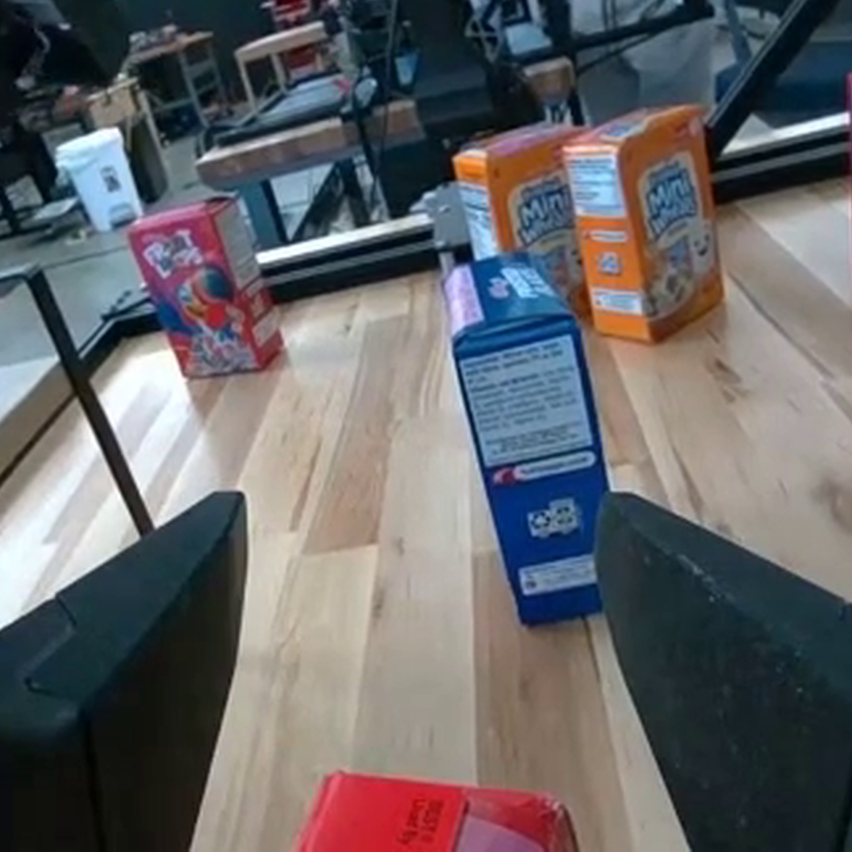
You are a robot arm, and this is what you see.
the blue box at [521, 369] is the destination; in depth from the camera, the orange cereal box at [640, 172] goes closer
Against the blue box at [521, 369], in depth from the camera, the red cereal box at [377, 813] is closer.
To sit at the horizontal centre of the frame, the orange cereal box at [640, 172] should move left.
